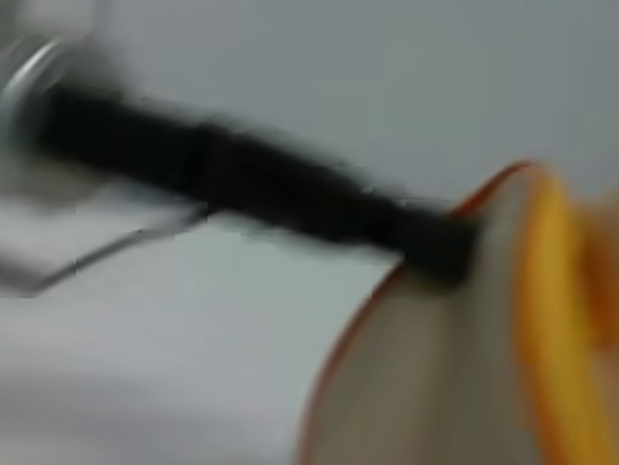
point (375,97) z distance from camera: 91.9 centimetres
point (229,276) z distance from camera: 81.0 centimetres
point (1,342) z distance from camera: 66.0 centimetres
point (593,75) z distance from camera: 97.1 centimetres
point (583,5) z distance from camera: 94.6 centimetres
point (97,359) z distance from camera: 66.0 centimetres
